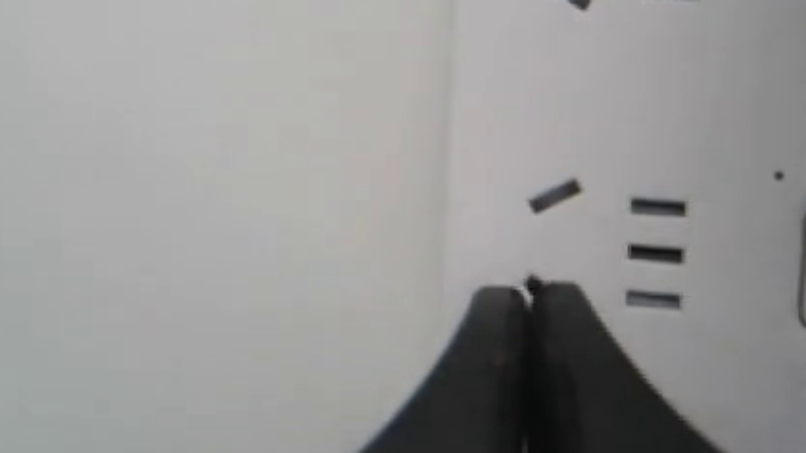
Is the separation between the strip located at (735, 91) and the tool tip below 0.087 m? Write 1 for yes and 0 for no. 1
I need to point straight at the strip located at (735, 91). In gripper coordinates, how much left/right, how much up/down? right by 0.028 m; up by 0.032 m
